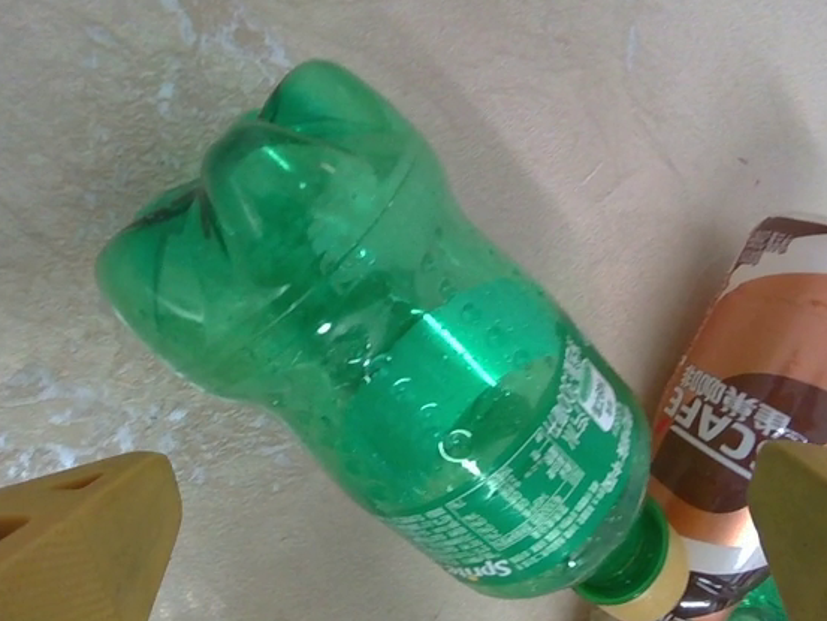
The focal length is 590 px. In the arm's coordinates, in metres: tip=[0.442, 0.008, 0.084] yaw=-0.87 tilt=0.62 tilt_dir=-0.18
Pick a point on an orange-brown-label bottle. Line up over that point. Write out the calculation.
Orange-brown-label bottle: pixel (788, 383)
Spot straight below the gripper: (437, 456)
Gap right in the image ≈ 0.113 m
Gap up in the image ≈ -0.005 m, ignoring height (the point only appears above the landing spot because of the viewpoint)
Image right, in the arm's axes = (cos(yaw), sin(yaw)) = (cos(-0.87), sin(-0.87)) = (0.645, -0.764)
Image up, in the arm's axes = (-sin(yaw), cos(yaw)) = (0.764, 0.645)
Move = gap right * image right + gap up * image up = 0.113 * (0.645, -0.764) + (-0.005) * (0.764, 0.645) = (0.069, -0.090) m
Target = tip + move = (0.442, 0.008) + (0.069, -0.090) = (0.511, -0.082) m
Distance to move = sqrt(0.069^2 + (-0.090)^2) = 0.113 m
Lined up already (within 0.02 m)? 0.113 >= 0.02, so no
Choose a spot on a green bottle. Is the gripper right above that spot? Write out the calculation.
Green bottle: pixel (386, 383)
Spot straight below the gripper: (437, 456)
Gap right in the image ≈ -0.008 m
Gap up in the image ≈ 0.013 m
Image right, in the arm's axes = (cos(yaw), sin(yaw)) = (cos(-0.87), sin(-0.87)) = (0.645, -0.764)
Image up, in the arm's axes = (-sin(yaw), cos(yaw)) = (0.764, 0.645)
Move = gap right * image right + gap up * image up = -0.008 * (0.645, -0.764) + 0.013 * (0.764, 0.645) = (0.005, 0.014) m
Target = tip + move = (0.442, 0.008) + (0.005, 0.014) = (0.447, 0.022) m
Distance to move = sqrt(0.005^2 + 0.014^2) = 0.015 m
Lined up (within 0.02 m)? 0.015 < 0.02, so yes
